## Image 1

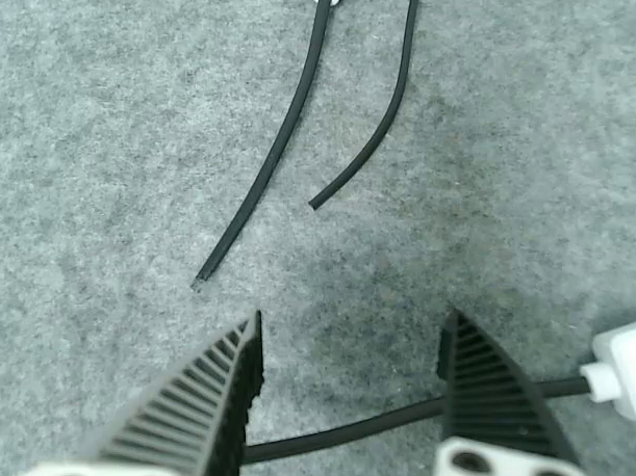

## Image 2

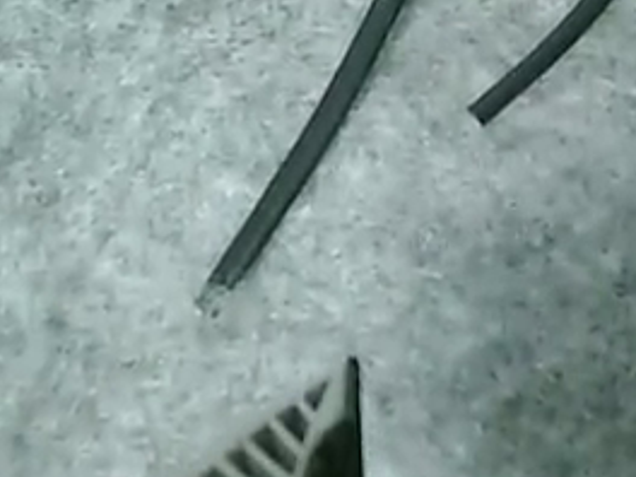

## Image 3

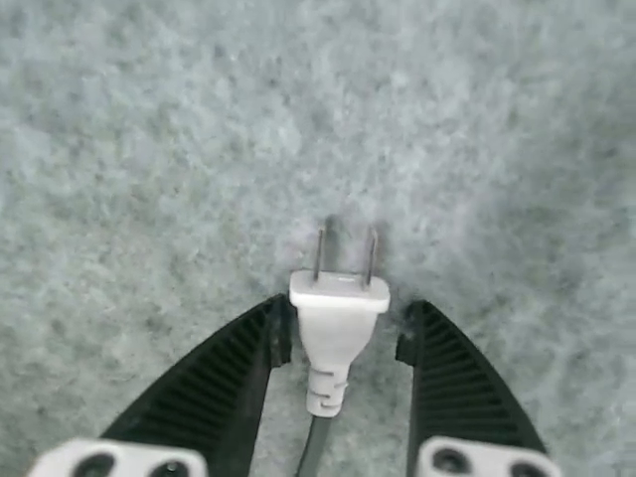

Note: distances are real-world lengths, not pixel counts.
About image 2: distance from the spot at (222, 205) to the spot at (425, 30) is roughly 3.9 centimetres
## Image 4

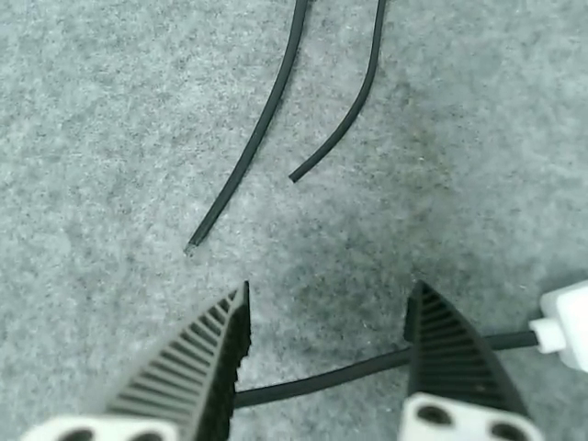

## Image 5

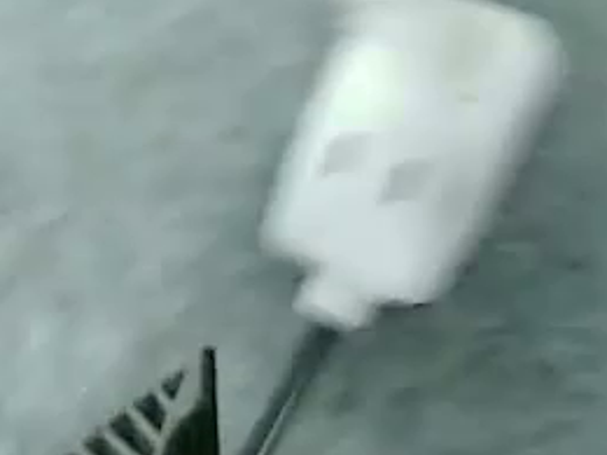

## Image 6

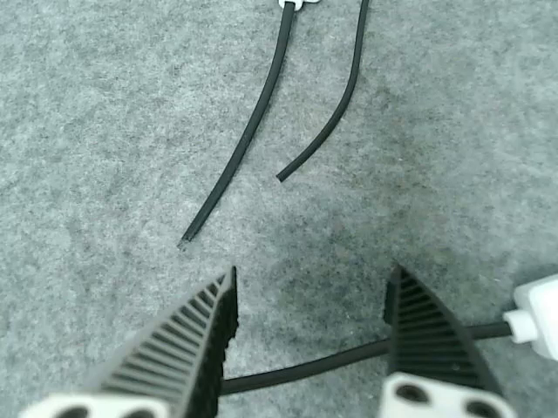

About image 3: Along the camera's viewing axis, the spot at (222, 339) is 10.3 centimetres out.
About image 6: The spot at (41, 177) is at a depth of 16.3 centimetres.
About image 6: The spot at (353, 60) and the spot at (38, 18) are 13.0 centimetres apart.
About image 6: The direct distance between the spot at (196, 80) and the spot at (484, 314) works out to 14.7 centimetres.
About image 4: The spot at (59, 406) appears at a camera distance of 16.2 centimetres.
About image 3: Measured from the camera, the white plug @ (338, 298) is 10.7 centimetres away.
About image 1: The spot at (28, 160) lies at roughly 16.0 centimetres from the camera.
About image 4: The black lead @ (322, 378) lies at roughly 15.0 centimetres from the camera.
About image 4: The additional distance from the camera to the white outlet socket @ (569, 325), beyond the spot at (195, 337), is 4.3 centimetres.
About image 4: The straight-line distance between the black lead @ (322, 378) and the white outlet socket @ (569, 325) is 8.5 centimetres.
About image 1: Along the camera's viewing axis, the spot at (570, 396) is 15.1 centimetres out.
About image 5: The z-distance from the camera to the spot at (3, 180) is 18.8 centimetres.
